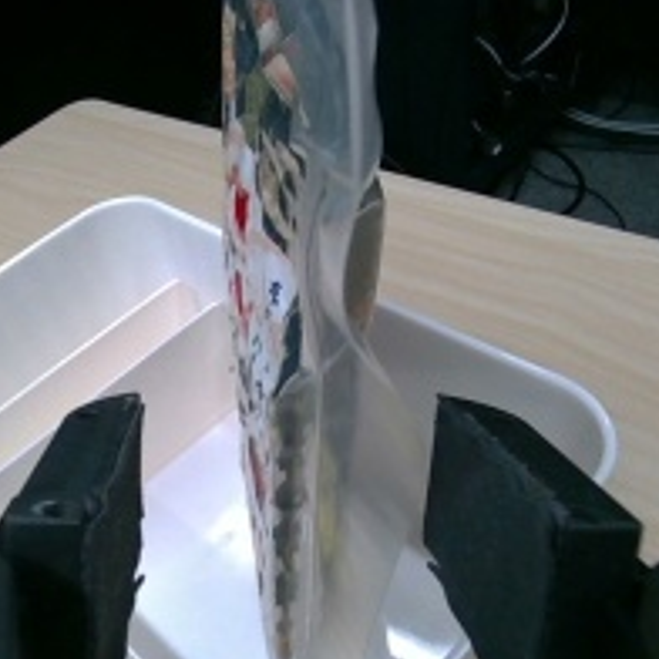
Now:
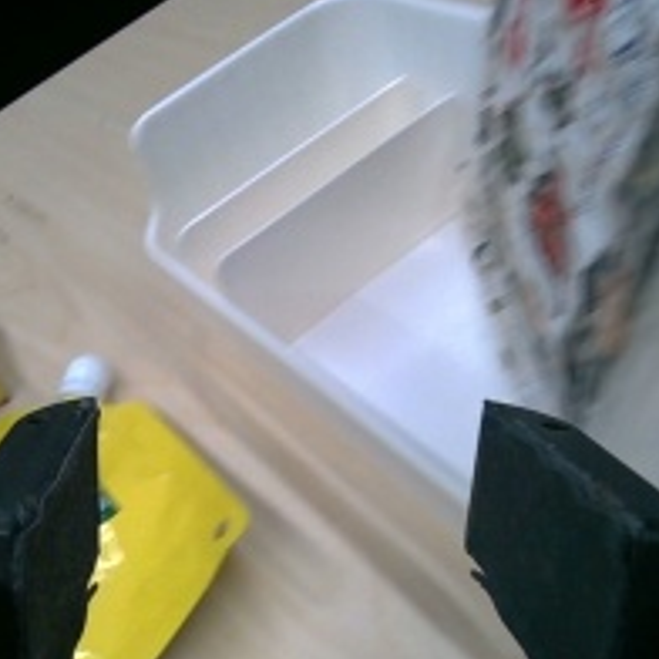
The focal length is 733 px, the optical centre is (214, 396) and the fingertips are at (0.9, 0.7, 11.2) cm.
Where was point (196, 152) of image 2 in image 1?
out of view
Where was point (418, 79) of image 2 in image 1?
[192, 281]
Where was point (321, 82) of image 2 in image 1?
[104, 280]
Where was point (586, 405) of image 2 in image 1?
out of view
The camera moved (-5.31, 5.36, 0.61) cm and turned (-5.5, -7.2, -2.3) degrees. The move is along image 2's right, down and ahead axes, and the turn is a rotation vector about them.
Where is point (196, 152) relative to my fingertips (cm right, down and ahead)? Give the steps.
Same point in image 1: out of view, so can't triangulate
Depth by eye ≈ 30.7 cm
Right of the camera = (x - centre x) × depth / focal length = (196 - 214) × 30.7 / 733 = -0.8 cm
Down from the camera = (y - centre y) × depth / focal length = (152 - 396) × 30.7 / 733 = -10.2 cm
From the fingertips = (right, down, depth) - fingertips = (-0.8, -10.2, 30.7) - (0.9, 0.7, 11.2) = (-1.7, -10.9, 19.5) cm
If I closed now, would that point be between the fingertips? no
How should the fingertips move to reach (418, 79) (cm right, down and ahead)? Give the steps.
Same point in image 1: (192, 281)
Lens distortion: small
With the camera's turn undone = (192, 281) rotated by (5.5, 7.2, 2.3) degrees = (291, 208)
Shift in y = 208 - 79 = 129 px
Pixels from centre = 208 - 396 = -188 px
Depth = (focal length × move down - pixels from centre × move ahead) / shift = (733 × 5.36 - (-188) × 0.61) / 129 = (3928.88 - (-114.68)) / 129 = 4043.56 / 129 = 31.3 cm
Right of the camera ≈ 8.8 cm
Down from the camera ≈ -13.7 cm
From the fingertips = (right, down, depth) - fingertips = (8.8, -13.7, 31.3) - (0.9, 0.7, 11.2) = (7.9, -14.4, 20.1) cm
If I closed now, would that point be between the fingertips? no
